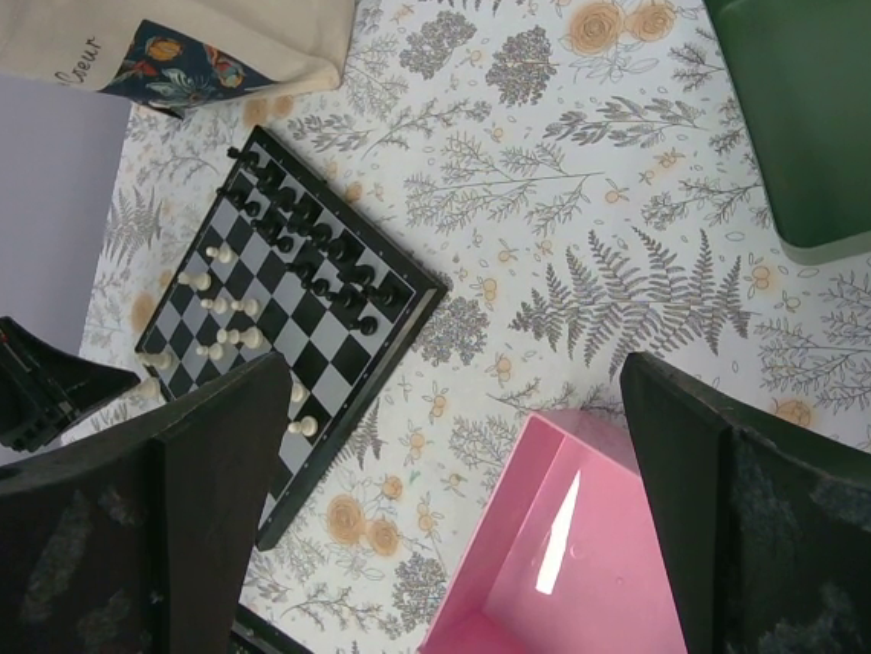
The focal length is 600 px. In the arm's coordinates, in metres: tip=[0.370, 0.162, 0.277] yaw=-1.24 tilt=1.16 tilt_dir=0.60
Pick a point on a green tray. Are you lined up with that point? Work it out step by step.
Green tray: at (824, 8)
Where the gripper would land if lowered straight down: (680, 401)
Error right in the image ~ 0.103 m
Error up in the image ~ 0.225 m
Image right, in the arm's axes = (cos(yaw), sin(yaw)) = (cos(-1.24), sin(-1.24)) = (0.325, -0.946)
Image up, in the arm's axes = (-sin(yaw), cos(yaw)) = (0.946, 0.325)
Move = error right * image right + error up * image up = 0.103 * (0.325, -0.946) + 0.225 * (0.946, 0.325) = (0.246, -0.024) m
Target = tip + move = (0.370, 0.162) + (0.246, -0.024) = (0.616, 0.138) m
Length of the move = sqrt(0.246**2 + (-0.024)**2) = 0.247 m
Lined up (within 0.02 m)? 0.247 >= 0.02, so no
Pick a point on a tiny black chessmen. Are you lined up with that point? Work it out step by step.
Tiny black chessmen: at (288, 272)
Where the gripper would land if lowered straight down: (680, 401)
Error right in the image ~ -0.321 m
Error up in the image ~ 0.120 m
Image right, in the arm's axes = (cos(yaw), sin(yaw)) = (cos(-1.24), sin(-1.24)) = (0.325, -0.946)
Image up, in the arm's axes = (-sin(yaw), cos(yaw)) = (0.946, 0.325)
Move = error right * image right + error up * image up = -0.321 * (0.325, -0.946) + 0.120 * (0.946, 0.325) = (0.009, 0.343) m
Target = tip + move = (0.370, 0.162) + (0.009, 0.343) = (0.379, 0.505) m
Length of the move = sqrt(0.009**2 + 0.343**2) = 0.343 m
Lined up (within 0.02 m)? 0.343 >= 0.02, so no
